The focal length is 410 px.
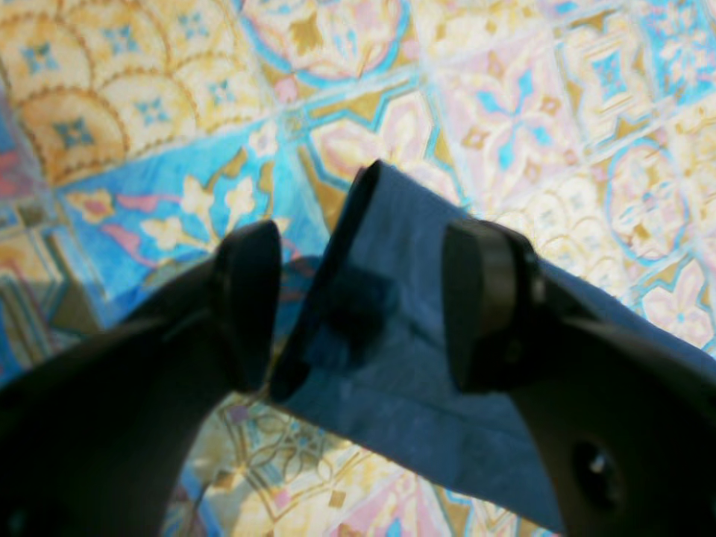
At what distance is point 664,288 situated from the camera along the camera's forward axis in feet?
0.895

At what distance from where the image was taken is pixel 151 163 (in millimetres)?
164

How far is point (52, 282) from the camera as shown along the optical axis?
0.151 meters

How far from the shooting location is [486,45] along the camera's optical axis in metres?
0.223

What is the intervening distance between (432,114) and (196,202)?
4.91 inches

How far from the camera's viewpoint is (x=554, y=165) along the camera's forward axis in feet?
0.783

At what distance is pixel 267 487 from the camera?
176 mm

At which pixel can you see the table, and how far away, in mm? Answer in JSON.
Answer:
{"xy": [635, 150], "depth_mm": 265}

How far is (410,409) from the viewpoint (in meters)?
0.186

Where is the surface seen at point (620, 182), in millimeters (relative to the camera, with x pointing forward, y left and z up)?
(259, -173, 57)

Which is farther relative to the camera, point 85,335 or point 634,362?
point 85,335

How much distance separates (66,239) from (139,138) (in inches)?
1.84

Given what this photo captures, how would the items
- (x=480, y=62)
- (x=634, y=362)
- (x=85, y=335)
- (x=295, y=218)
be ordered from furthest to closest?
(x=480, y=62)
(x=295, y=218)
(x=85, y=335)
(x=634, y=362)

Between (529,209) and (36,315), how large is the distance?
0.236 meters

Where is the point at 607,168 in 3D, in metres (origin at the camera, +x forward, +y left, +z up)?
(0.255, -0.161, 0.065)

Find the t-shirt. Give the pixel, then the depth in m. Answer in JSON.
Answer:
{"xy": [396, 388], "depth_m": 0.183}

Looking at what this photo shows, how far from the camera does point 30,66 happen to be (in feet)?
0.497

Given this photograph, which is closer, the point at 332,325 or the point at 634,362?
the point at 634,362

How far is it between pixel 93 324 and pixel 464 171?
18.3 centimetres
